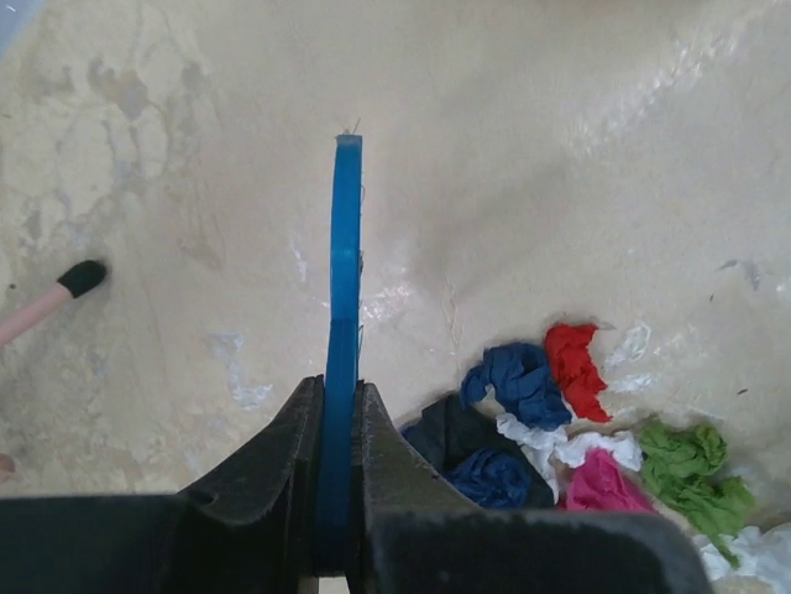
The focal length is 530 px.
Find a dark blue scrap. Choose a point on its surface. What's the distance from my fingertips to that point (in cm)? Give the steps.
Where the fingertips would meet: pixel (340, 389), depth: about 14.8 cm
Dark blue scrap: pixel (516, 365), depth: about 28.5 cm
Ahead = object depth - fingertip depth = 28.5 - 14.8 = 13.7 cm
Right of the fingertips: about 8.7 cm
Down from the fingertips: about 1.0 cm
Total distance = sqrt(ahead^2 + right^2 + down^2) = sqrt(13.7^2 + 8.7^2 + 1.0^2) = 16.3 cm
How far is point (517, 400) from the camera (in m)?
0.29
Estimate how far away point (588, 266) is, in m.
0.27
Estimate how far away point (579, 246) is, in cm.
27.4
